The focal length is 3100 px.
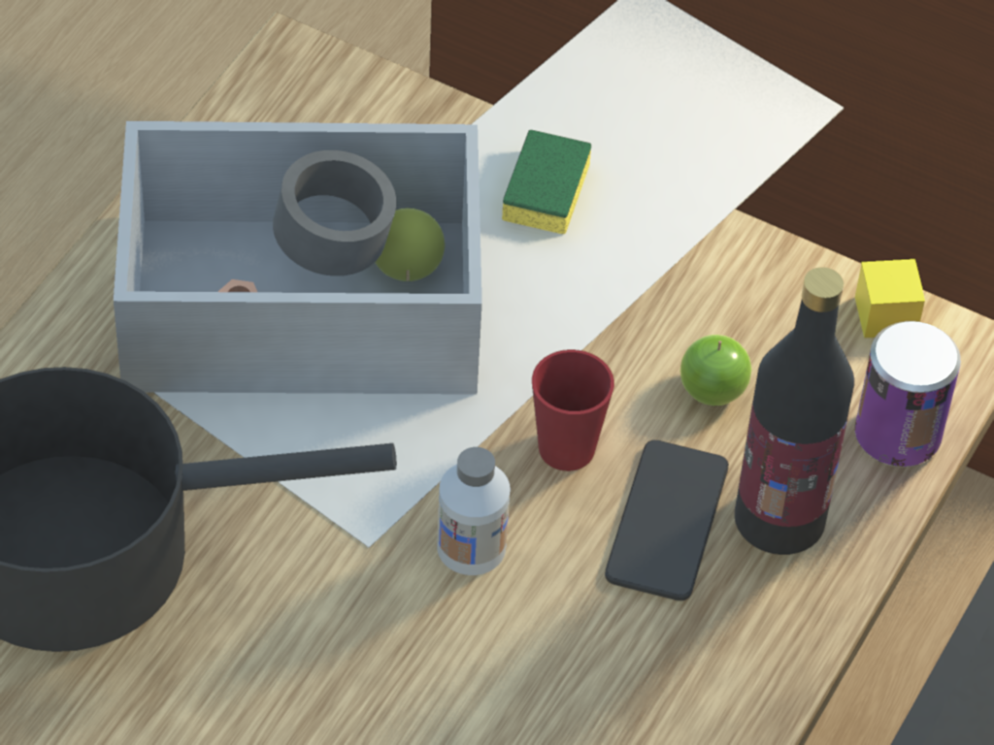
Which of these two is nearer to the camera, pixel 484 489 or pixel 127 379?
pixel 484 489

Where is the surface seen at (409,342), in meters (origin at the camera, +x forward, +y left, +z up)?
(2.573, 0.073, 0.025)

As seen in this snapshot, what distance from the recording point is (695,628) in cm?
249.1

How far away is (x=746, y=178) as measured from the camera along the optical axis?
2794 millimetres

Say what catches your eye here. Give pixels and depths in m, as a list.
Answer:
- cube (888, 295): 2.656 m
- cup (570, 406): 2.592 m

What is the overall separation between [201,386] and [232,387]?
26 mm

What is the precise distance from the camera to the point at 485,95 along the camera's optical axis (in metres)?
3.363

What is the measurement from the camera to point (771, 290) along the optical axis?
271.6cm

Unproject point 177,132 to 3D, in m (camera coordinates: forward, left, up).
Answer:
(2.644, 0.273, 0.205)

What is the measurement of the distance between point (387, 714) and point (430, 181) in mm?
513

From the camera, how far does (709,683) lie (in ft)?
8.065

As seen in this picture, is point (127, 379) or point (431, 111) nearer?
point (127, 379)

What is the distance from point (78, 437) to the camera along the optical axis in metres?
2.550

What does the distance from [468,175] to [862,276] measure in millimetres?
354

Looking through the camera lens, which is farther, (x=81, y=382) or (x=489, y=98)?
(x=489, y=98)

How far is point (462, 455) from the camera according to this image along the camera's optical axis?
2445mm

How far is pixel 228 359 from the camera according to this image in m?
2.585

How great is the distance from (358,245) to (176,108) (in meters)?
1.140
